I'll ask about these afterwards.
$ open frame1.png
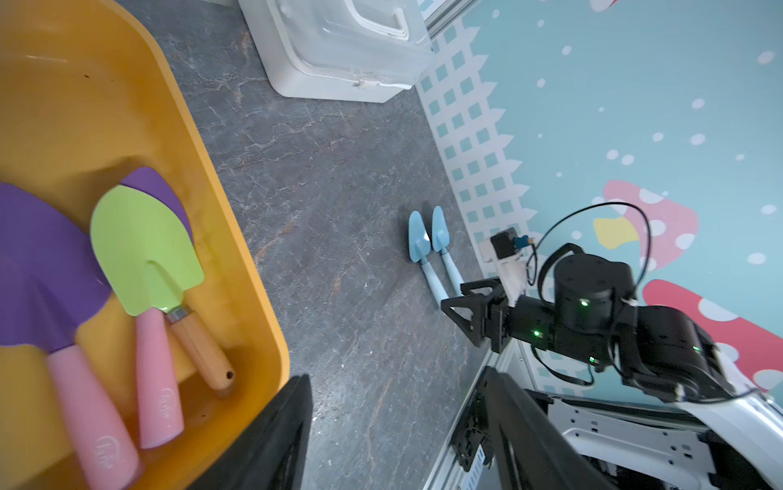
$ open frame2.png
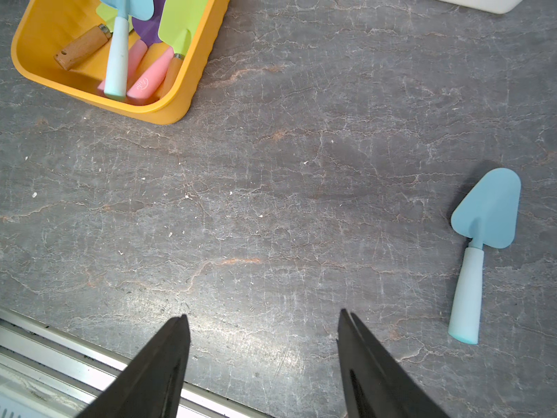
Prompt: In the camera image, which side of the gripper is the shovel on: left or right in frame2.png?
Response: Right

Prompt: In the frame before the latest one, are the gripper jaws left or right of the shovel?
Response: Right

